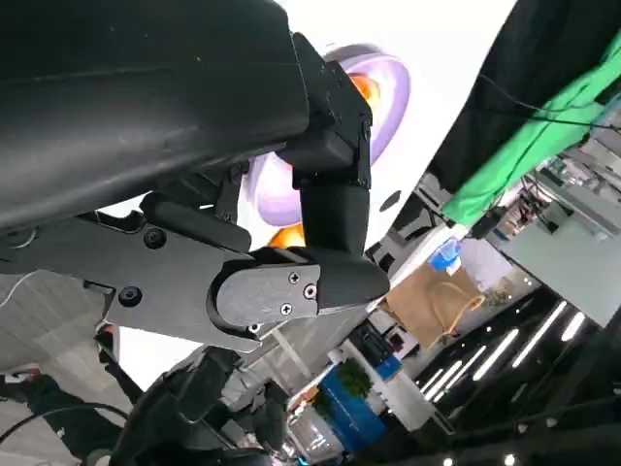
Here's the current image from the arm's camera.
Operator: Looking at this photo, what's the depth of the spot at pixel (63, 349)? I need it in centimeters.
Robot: It's 164.7 cm away.
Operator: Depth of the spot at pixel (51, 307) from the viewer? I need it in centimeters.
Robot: Around 140.8 cm.
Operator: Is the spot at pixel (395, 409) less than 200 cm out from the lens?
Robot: Nope.
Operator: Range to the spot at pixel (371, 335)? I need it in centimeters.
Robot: 559.1 cm.
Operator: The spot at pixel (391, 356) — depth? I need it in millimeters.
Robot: The depth is 5504 mm.
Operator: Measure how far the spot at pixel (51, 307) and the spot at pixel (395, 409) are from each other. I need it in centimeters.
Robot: The distance is about 503.2 cm.
